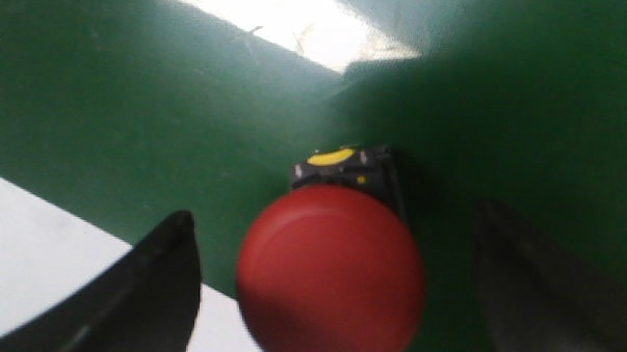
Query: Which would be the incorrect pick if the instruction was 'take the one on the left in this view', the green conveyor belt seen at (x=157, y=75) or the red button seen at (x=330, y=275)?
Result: the red button
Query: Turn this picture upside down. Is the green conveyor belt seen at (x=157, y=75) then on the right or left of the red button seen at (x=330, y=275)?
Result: right
